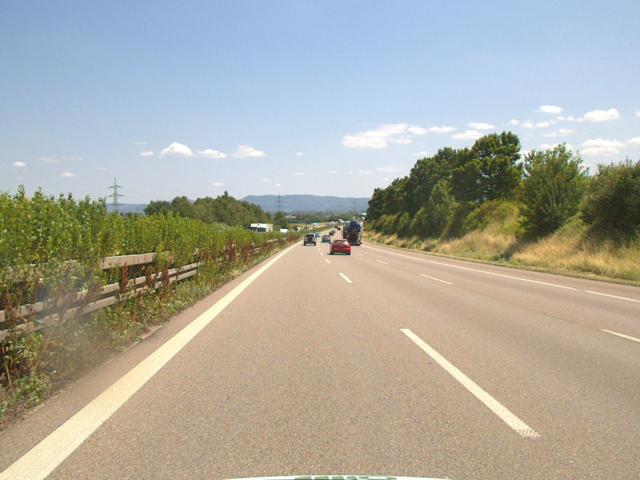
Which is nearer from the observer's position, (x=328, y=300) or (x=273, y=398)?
(x=273, y=398)

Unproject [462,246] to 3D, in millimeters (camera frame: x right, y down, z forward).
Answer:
(14989, 661, 68091)

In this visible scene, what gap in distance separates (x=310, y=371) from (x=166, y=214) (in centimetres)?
935

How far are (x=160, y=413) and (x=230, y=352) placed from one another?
9.92 ft

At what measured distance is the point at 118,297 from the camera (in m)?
10.1

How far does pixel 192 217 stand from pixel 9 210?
13.8m

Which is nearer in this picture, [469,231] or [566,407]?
[566,407]

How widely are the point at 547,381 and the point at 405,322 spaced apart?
486cm

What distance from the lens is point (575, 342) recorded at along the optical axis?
10041 mm

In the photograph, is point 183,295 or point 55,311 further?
point 183,295

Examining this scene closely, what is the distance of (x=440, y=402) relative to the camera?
608cm

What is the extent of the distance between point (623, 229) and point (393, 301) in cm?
2667

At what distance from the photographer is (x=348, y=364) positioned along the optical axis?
7935 millimetres

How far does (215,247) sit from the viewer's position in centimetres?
2256

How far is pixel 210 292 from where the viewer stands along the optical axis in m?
17.4

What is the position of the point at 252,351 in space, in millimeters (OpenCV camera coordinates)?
(-914, 1428, 8677)

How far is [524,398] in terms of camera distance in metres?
6.34

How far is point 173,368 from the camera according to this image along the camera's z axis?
294 inches

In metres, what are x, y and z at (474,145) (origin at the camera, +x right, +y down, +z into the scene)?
(18.94, -11.04, 79.53)

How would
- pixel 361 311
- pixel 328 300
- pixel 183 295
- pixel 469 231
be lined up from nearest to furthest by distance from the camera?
pixel 361 311, pixel 183 295, pixel 328 300, pixel 469 231

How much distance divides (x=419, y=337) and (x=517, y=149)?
73492 mm

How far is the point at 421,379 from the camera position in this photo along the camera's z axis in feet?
23.3

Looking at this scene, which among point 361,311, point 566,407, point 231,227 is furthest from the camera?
point 231,227
